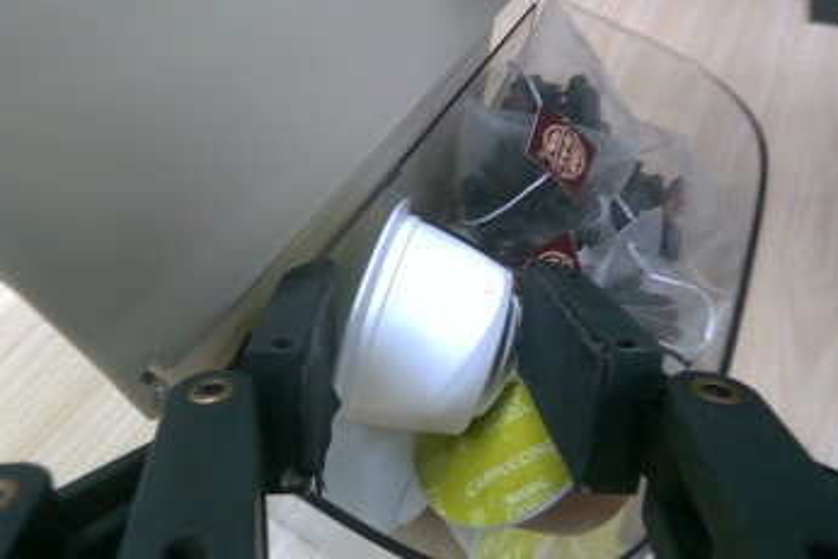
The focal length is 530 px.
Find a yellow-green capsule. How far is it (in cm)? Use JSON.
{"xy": [488, 470], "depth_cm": 10.0}
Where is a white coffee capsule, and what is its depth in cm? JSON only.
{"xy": [427, 335], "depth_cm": 9.4}
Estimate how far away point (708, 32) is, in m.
0.375
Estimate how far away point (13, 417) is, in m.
0.214
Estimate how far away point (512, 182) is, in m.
0.143
